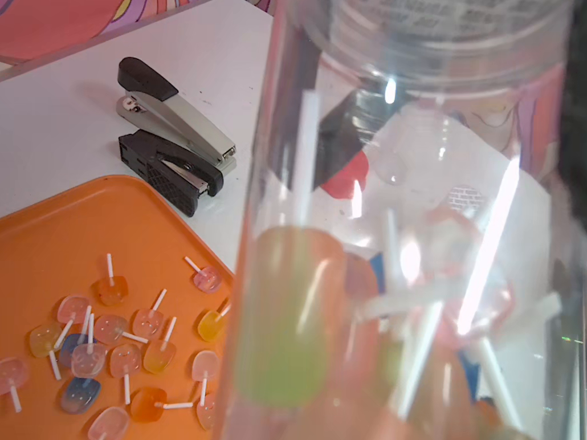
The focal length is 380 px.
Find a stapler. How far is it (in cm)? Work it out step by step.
Location: (180, 154)
Endpoints: (130, 168), (190, 104)
Apparent span = sqrt((190 - 130)^2 + (168 - 104)^2) = 88 px
Actual span: about 8.9 cm
Depth = focal length * actual span / apparent span = 380 * 8.9 / 88 = 38.4 cm
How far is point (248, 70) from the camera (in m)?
0.584
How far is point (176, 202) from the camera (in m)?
0.390
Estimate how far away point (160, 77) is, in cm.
42.2
